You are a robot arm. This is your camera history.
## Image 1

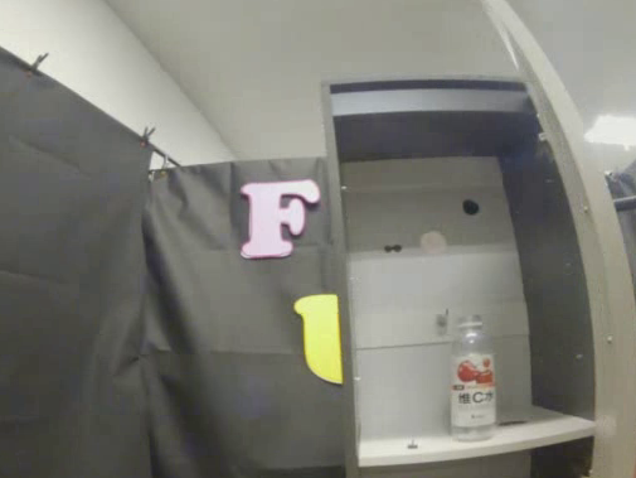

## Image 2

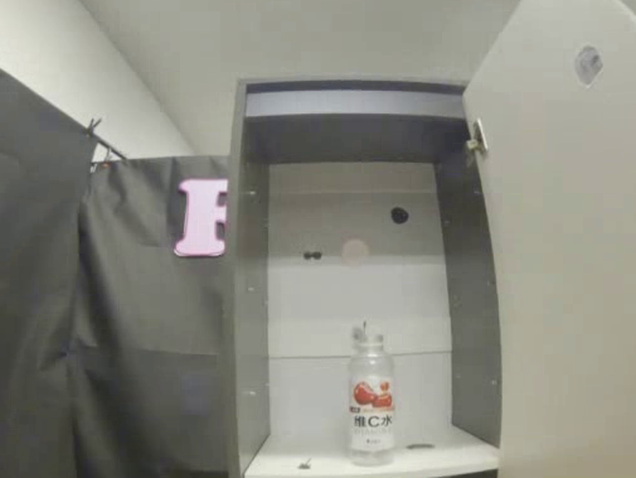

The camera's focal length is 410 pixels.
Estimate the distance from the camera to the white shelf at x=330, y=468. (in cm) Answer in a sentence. The estimated depth of the white shelf at x=330, y=468 from the camera is 44cm.
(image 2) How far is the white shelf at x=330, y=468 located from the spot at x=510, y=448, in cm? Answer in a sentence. From the white shelf at x=330, y=468 to the spot at x=510, y=448 it is 23cm.
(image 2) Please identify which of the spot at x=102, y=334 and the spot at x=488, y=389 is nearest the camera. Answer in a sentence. The nearer to the camera, of the spot at x=102, y=334 and the spot at x=488, y=389, is the spot at x=488, y=389.
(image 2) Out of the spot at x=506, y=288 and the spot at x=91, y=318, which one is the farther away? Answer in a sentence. Between the spot at x=506, y=288 and the spot at x=91, y=318, the greater distance from the camera belongs to the spot at x=91, y=318.
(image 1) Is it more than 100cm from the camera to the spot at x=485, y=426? Nope
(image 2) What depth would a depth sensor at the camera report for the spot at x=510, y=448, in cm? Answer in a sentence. The distance between the camera and the spot at x=510, y=448 comes out to 39cm.
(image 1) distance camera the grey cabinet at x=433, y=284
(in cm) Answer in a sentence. The distance between the camera and the grey cabinet at x=433, y=284 comes out to 77cm.
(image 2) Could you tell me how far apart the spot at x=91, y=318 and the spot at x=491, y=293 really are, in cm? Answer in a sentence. The distance separating the spot at x=91, y=318 and the spot at x=491, y=293 is roughly 105cm.
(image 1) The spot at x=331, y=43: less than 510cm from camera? Yep
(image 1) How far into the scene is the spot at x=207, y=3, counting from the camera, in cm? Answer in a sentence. Looking through the camera, the spot at x=207, y=3 is about 192cm away.
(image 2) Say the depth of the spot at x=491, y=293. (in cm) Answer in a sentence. Along the camera's viewing axis, the spot at x=491, y=293 is 53cm out.
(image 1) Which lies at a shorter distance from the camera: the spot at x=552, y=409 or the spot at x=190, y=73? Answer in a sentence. In the comparison between the spot at x=552, y=409 and the spot at x=190, y=73, the closer to the camera is the spot at x=552, y=409.
